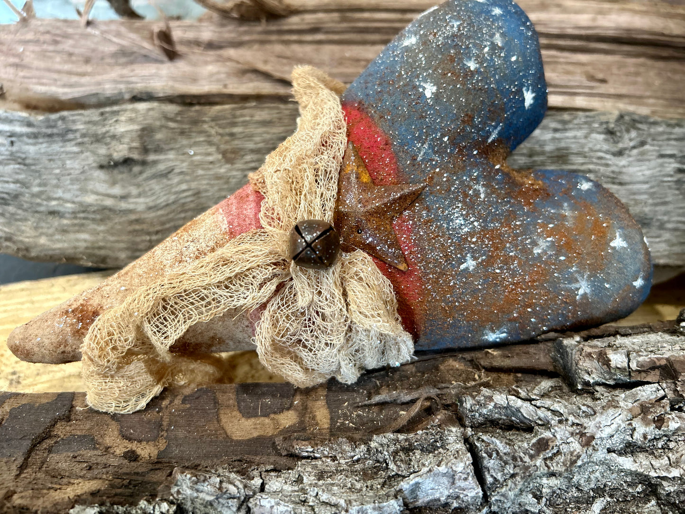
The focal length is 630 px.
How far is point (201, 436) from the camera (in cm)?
15.6
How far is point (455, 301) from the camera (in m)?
0.16
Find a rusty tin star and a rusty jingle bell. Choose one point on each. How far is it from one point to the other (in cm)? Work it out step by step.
Rusty tin star: at (370, 211), depth ~ 15.0 cm
Rusty jingle bell: at (314, 244), depth ~ 13.7 cm
Gap across the image ~ 1.5 cm
Depth gap = 15.0 - 13.7 = 1.3 cm
Distance = sqrt(gap across the image**2 + depth gap**2) = sqrt(1.5**2 + 1.3**2) = 2.0 cm
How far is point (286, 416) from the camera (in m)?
0.16
